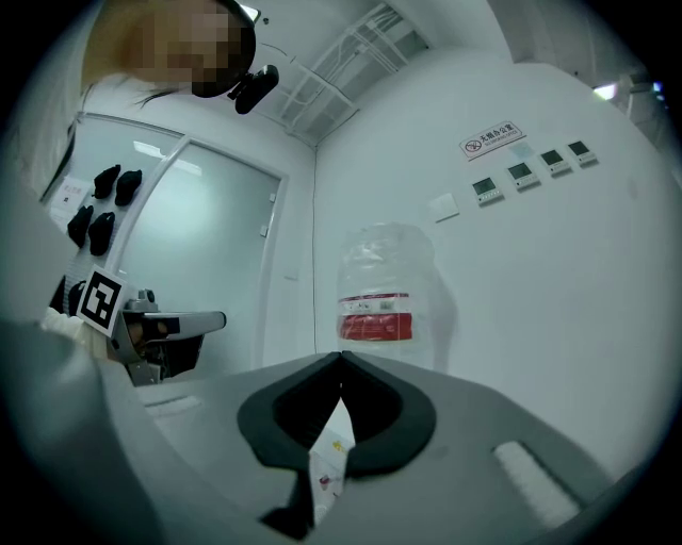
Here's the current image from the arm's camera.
* **point (221, 369) vs point (453, 333) depth delta:** 0.324 m
* **point (247, 298) vs point (428, 243) depth delta:** 0.551 m
* **point (394, 130) vs point (215, 323) depth delta:** 0.529 m
* **point (211, 280) range from camera:** 0.795 m
* **d(point (453, 333), point (394, 130)):** 1.024 m
* **straight-line distance point (215, 323) to point (221, 369):** 0.886 m
* **point-to-point distance point (211, 280)–point (428, 243):** 1.080 m
